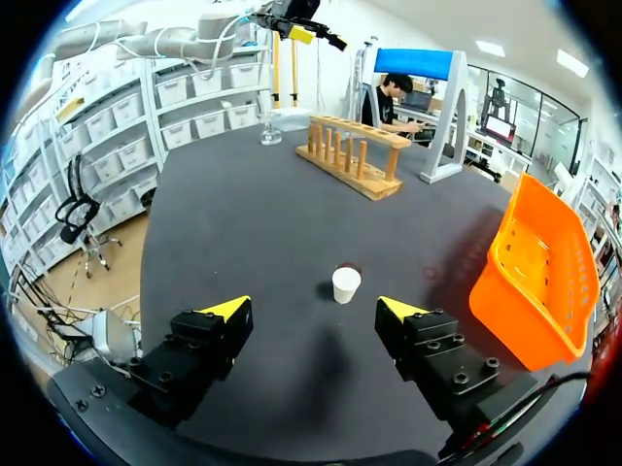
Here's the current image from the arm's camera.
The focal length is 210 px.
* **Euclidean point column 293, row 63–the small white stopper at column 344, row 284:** 230.6 cm
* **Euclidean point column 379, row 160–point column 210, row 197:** 33.5 cm
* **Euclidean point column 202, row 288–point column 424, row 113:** 217.6 cm
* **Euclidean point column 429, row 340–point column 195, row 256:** 22.7 cm
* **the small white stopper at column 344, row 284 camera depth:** 14.6 cm
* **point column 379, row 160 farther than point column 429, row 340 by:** 34.4 cm
